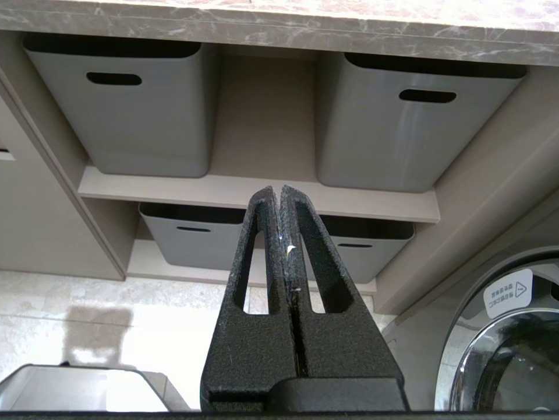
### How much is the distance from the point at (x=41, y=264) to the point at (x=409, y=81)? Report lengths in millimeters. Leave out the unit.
1020

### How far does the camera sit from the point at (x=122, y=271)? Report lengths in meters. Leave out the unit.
1.058

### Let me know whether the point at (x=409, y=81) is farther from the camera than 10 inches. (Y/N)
Y

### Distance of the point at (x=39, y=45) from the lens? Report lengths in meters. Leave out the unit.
0.500

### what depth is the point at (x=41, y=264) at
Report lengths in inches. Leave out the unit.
39.7

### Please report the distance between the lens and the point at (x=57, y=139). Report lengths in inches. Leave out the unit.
24.9

